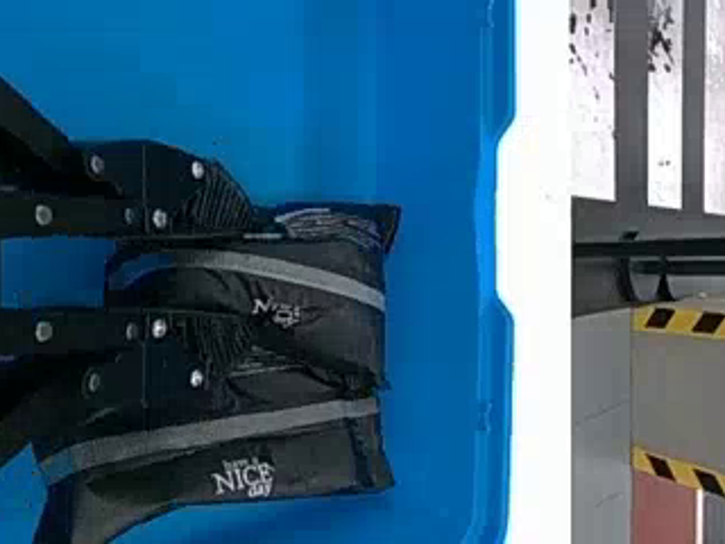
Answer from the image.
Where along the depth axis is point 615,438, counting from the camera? Around 72.4 inches
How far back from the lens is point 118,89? Around 7.1 inches
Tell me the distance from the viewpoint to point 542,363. Around 12.8 inches
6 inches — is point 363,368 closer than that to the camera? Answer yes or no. No
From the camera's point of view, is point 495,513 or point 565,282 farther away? Point 565,282
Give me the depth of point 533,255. Around 12.5 inches
